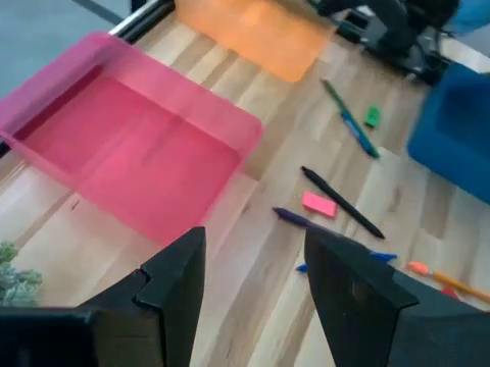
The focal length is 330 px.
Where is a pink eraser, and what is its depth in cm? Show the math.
Pixel: (313, 202)
Opposite edges: (302, 197), (336, 211)
Span in pixels = √((336 − 302)² + (211 − 197)²) = 37 px
Physical span ≈ 4.9 cm
Depth = focal length × physical span ÷ span in pixels = 330 × 4.9 ÷ 37 = 43.7 cm
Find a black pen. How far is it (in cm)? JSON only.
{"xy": [323, 185], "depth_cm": 46.1}
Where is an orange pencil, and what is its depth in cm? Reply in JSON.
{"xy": [418, 266], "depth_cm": 43.0}
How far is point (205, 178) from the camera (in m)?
0.433
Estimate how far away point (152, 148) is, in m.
0.437
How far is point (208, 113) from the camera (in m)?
0.441
